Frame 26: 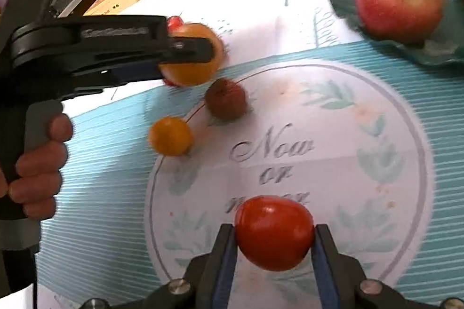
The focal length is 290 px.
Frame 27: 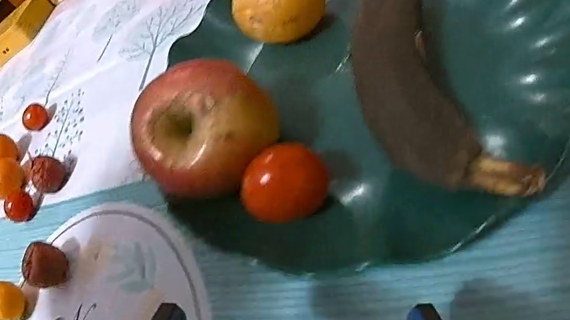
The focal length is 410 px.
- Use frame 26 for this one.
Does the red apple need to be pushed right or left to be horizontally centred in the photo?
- Left.
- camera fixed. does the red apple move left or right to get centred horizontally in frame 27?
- Right.
